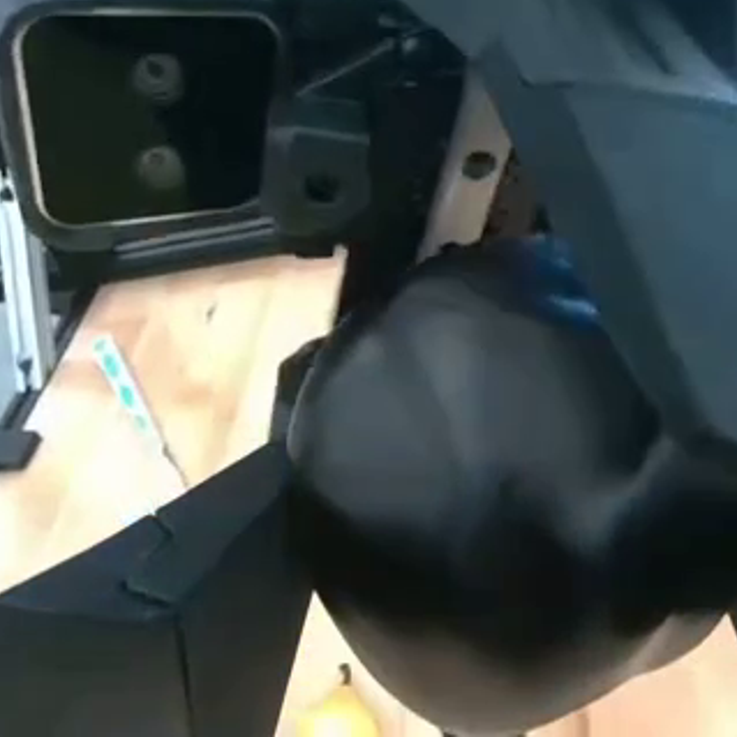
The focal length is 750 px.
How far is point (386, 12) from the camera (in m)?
0.123
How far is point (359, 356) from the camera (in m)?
0.076
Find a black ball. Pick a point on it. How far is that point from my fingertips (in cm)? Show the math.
Where the fingertips would meet: at (527, 453), depth ≈ 10.9 cm
Black ball: at (520, 537), depth ≈ 6.8 cm
Ahead = object depth − fingertip depth = 6.8 − 10.9 = -4.1 cm
Right of the fingertips ≈ -0.5 cm
Down from the fingertips ≈ 0.1 cm
Distance = √(ahead² + right² + down²) = √((-4.1)² + (-0.5)² + 0.1²) = 4.1 cm
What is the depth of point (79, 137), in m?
0.125
